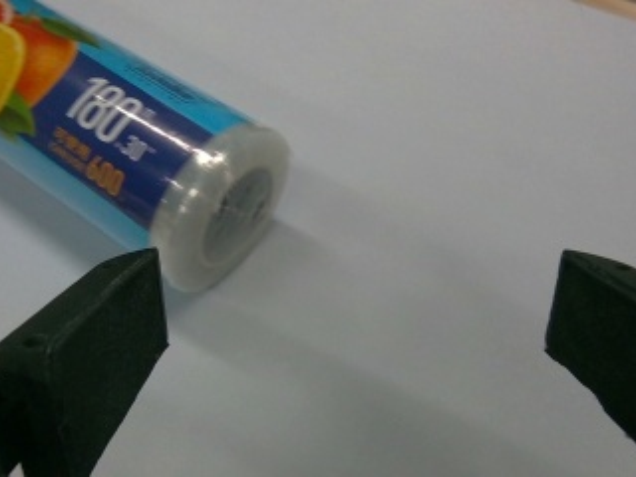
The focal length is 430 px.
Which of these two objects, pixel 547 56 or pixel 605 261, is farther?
pixel 547 56

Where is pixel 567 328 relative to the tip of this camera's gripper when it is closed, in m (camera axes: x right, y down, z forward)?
(0.042, 0.012, -0.025)

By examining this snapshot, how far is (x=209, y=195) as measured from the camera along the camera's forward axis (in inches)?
4.64

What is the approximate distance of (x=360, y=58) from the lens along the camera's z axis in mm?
246

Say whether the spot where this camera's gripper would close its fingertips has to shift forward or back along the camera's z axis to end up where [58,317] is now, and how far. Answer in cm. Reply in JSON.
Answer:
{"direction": "back", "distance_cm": 5.0}

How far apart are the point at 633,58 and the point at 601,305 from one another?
29.3cm

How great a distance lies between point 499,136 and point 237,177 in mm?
154

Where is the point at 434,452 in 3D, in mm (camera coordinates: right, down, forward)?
(34, 63, 127)

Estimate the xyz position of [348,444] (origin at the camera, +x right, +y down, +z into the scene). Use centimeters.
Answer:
(0.9, 6.0, 12.6)

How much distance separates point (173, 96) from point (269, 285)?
0.069m

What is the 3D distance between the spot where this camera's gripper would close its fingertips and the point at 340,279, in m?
0.047

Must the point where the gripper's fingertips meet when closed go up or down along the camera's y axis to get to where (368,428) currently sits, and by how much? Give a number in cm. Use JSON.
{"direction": "down", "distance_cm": 5.0}

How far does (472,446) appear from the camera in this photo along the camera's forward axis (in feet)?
0.424

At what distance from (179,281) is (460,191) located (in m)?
0.127

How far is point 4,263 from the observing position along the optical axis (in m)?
0.147

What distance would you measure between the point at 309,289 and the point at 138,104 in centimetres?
8.1

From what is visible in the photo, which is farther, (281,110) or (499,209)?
(281,110)

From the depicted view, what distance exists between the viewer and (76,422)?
0.061 m

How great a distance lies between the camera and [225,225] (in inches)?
5.21

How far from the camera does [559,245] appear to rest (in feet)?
0.594

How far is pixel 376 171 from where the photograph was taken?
19.4cm

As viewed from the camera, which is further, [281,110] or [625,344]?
[281,110]

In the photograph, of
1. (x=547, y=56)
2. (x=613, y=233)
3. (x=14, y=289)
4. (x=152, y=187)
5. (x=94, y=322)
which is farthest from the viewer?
(x=547, y=56)

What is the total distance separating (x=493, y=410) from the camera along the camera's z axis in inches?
5.37

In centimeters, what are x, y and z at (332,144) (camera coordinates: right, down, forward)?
(0.7, -4.4, 20.2)

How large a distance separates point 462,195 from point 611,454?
107mm

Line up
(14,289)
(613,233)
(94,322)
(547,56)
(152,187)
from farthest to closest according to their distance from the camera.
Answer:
(547,56), (613,233), (14,289), (152,187), (94,322)
